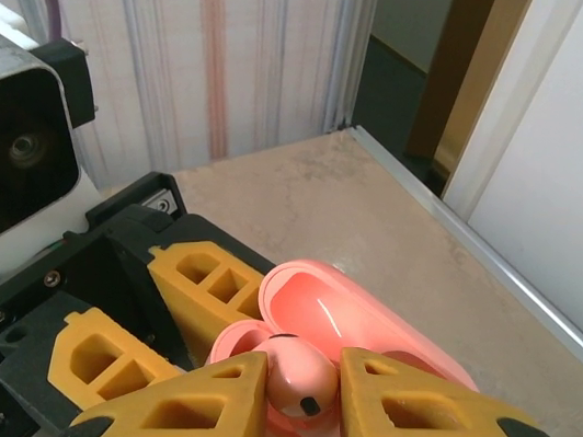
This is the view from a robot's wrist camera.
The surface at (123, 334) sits 4.4 inches from the camera.
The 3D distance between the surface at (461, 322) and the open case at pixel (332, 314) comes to 19.2 inches.
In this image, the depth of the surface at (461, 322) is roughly 20.9 inches.
